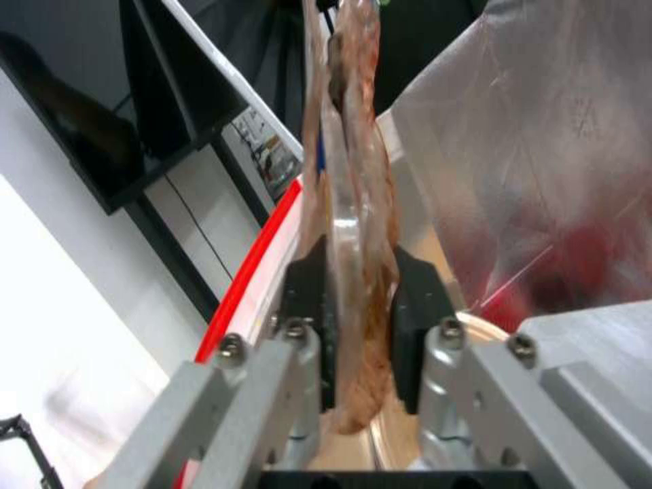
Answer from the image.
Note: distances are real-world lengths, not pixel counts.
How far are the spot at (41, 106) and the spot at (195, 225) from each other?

roughly 19.1 inches

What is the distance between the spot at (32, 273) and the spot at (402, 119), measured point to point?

roughly 34.5 inches

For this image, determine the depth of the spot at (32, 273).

roughly 28.9 inches

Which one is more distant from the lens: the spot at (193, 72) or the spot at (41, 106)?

the spot at (193, 72)

